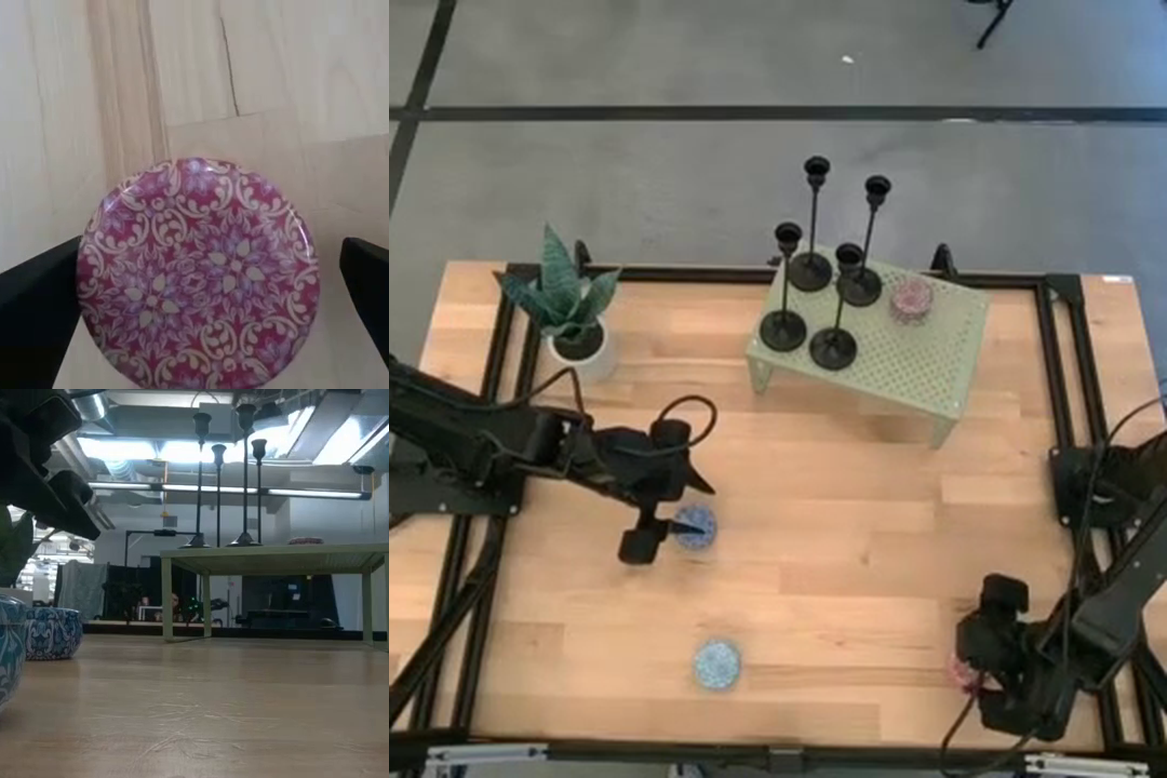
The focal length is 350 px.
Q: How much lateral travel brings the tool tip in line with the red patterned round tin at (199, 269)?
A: 0.8 centimeters left.
